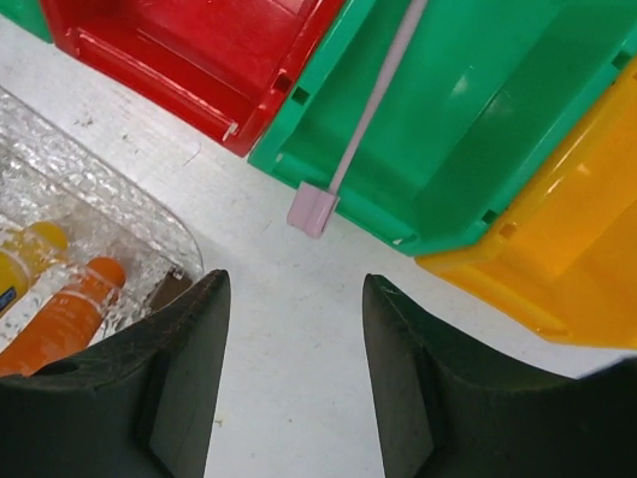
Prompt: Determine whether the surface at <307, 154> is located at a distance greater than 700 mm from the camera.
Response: No

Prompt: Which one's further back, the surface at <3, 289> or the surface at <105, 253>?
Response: The surface at <105, 253>

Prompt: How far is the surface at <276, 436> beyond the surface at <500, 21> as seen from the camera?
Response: 142 mm

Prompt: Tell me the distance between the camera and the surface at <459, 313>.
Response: 358 mm

